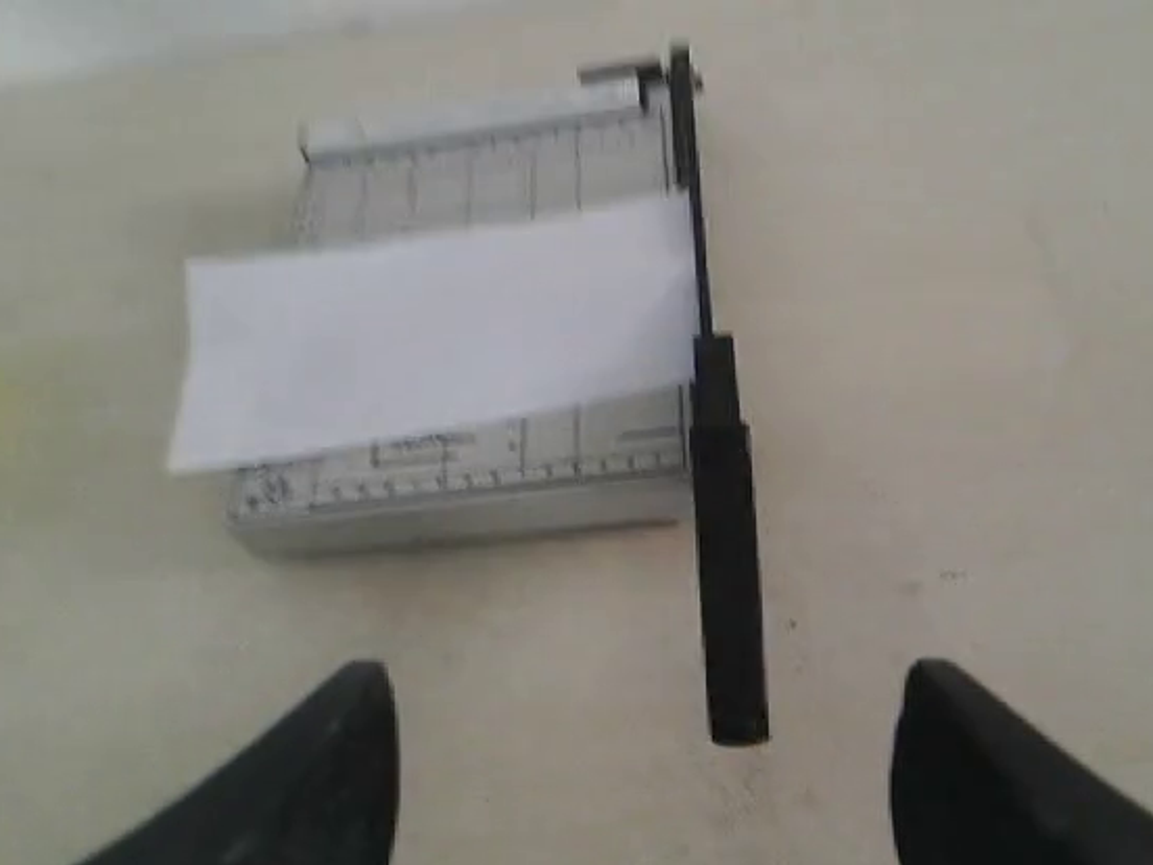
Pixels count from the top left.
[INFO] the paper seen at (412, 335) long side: 21.0 centimetres
